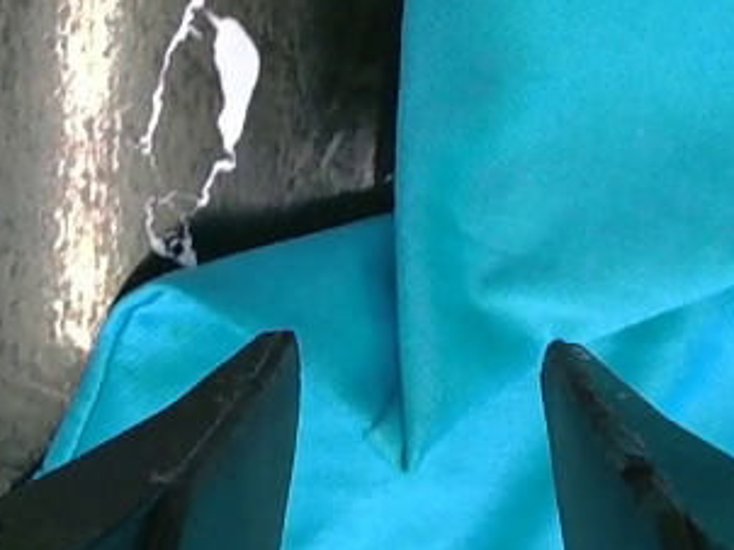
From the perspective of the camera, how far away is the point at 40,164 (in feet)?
0.632

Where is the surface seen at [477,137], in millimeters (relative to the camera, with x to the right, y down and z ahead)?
(22, -27, 182)

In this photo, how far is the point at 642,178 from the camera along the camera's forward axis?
187 mm

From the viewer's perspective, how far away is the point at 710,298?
206 mm

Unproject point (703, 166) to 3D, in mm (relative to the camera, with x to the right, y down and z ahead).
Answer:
(68, -22, 186)

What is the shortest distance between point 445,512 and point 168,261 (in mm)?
92

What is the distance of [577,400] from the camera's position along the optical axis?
0.395 feet

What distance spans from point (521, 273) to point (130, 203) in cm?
8.1

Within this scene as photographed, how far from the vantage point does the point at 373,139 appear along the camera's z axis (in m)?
0.192

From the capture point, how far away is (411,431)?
18.4 cm

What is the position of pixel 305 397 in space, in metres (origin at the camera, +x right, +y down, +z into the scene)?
(-0.013, 0.026, 0.208)

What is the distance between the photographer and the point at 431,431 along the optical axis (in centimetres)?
18.4

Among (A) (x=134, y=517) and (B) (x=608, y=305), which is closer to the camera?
(A) (x=134, y=517)

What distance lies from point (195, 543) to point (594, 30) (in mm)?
125

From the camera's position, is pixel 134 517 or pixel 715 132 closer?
pixel 134 517

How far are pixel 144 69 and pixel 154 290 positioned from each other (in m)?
0.045

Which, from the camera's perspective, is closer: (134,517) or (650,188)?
(134,517)

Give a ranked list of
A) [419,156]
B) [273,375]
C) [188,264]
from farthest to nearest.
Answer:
[188,264] > [419,156] > [273,375]

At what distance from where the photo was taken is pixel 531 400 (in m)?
0.219

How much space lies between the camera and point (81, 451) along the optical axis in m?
0.210

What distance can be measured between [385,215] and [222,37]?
0.160 feet

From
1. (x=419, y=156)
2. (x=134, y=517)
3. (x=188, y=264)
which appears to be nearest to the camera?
(x=134, y=517)

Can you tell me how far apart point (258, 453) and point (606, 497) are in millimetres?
42
